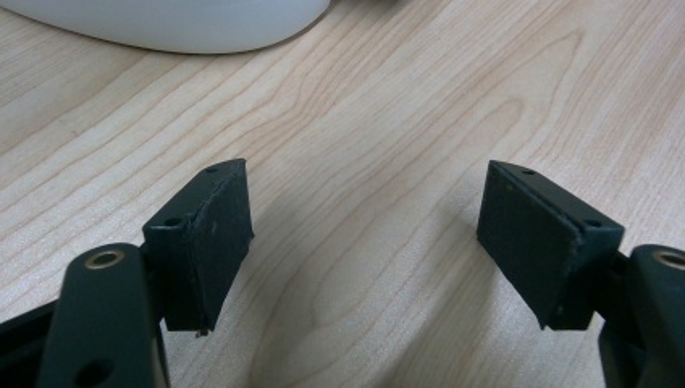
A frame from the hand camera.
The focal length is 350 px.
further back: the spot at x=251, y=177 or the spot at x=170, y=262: spot at x=251, y=177
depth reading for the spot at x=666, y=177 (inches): 4.5
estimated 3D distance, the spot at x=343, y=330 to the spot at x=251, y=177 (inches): 2.1
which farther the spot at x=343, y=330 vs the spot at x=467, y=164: spot at x=467, y=164
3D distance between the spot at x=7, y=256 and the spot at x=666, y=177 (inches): 8.0
